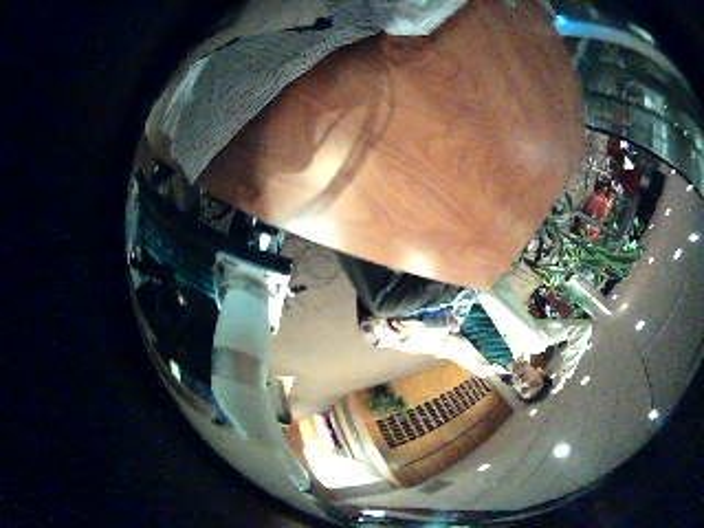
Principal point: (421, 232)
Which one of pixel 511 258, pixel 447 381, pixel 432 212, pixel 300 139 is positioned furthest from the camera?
pixel 447 381

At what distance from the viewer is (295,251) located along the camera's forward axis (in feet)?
2.774

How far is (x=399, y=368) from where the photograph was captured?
285.1cm

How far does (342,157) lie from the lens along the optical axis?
0.450 ft

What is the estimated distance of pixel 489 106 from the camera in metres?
0.173

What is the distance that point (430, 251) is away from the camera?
0.256 metres

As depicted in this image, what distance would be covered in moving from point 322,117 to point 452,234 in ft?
0.738

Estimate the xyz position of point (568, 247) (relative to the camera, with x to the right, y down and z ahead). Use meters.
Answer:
(0.756, 0.078, 0.671)

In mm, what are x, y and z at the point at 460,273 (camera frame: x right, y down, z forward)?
(81, 87, 335)

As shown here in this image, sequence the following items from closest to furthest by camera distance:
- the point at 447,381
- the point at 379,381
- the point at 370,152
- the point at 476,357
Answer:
the point at 370,152 < the point at 476,357 < the point at 379,381 < the point at 447,381

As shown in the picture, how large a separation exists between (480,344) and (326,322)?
1314 millimetres

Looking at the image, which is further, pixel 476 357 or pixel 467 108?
pixel 476 357

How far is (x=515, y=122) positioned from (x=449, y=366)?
5375 mm

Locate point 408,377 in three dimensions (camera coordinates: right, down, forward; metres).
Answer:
(-0.394, 4.095, 3.704)

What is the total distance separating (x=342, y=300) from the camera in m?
1.209

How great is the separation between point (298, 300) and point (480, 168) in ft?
4.709

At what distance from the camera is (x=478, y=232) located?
11.38 inches

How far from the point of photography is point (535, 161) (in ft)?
0.887

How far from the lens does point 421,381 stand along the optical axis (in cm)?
355.2

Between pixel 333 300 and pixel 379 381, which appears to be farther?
pixel 379 381

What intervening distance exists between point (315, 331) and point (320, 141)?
1.787 meters

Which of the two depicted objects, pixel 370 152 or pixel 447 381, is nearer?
pixel 370 152

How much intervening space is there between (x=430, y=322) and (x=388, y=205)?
2.091 feet
